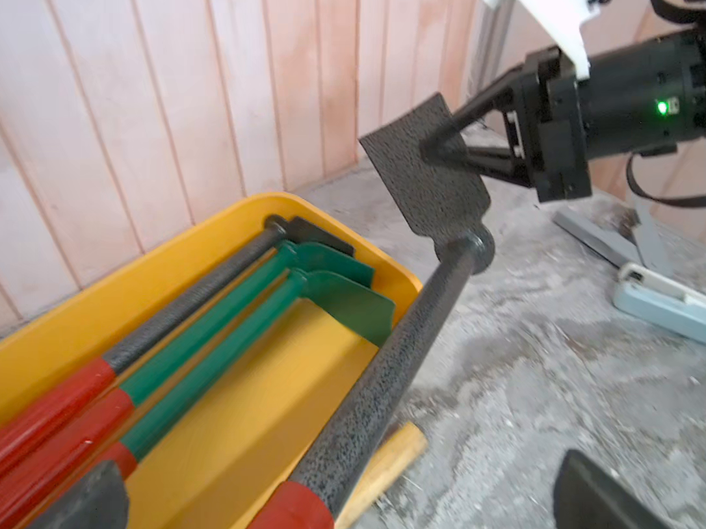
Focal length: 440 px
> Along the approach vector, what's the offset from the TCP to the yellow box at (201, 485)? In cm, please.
16.0 cm
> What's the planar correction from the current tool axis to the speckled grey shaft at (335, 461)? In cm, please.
Left by 0.2 cm, down by 5.1 cm
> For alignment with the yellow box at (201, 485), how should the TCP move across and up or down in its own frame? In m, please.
Left by 0.109 m, down by 0.240 m
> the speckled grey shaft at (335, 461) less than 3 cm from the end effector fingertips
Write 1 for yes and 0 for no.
0
